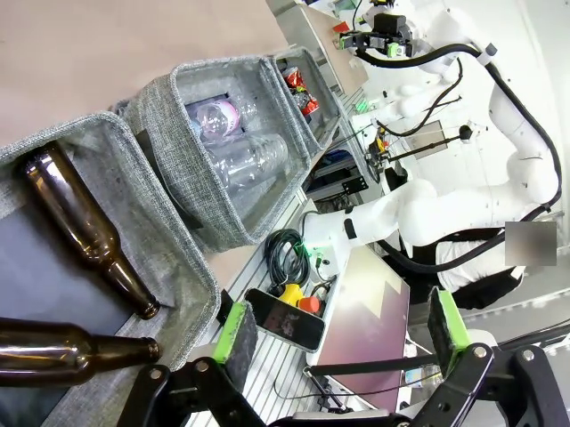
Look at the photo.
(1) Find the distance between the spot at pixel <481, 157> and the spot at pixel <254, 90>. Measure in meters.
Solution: 3.081 m
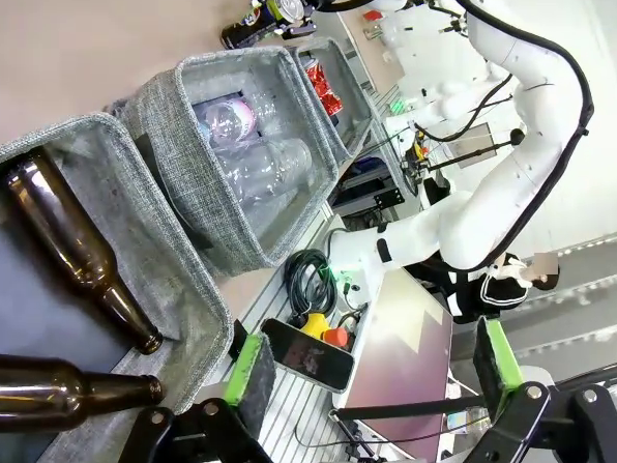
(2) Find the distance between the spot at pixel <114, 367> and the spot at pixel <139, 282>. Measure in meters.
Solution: 0.081 m
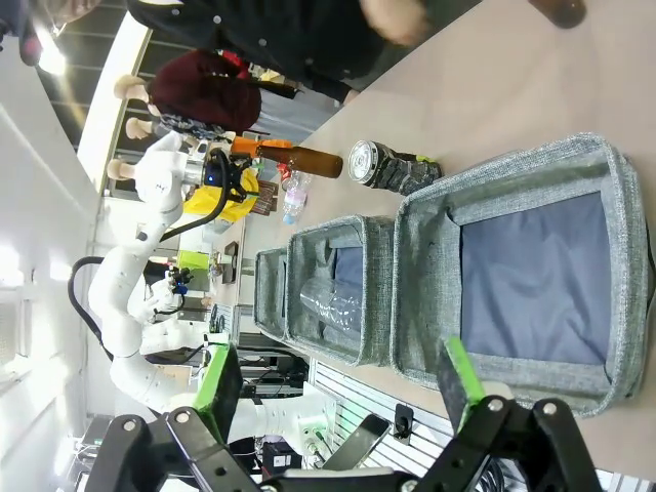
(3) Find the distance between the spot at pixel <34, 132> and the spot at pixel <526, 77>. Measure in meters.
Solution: 3.385 m
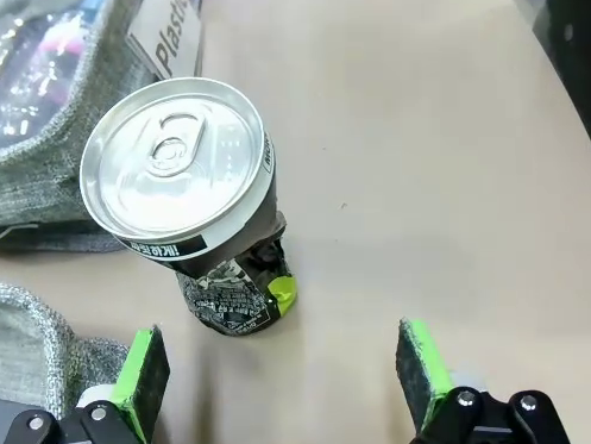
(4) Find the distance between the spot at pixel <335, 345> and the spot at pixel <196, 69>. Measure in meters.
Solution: 0.223 m
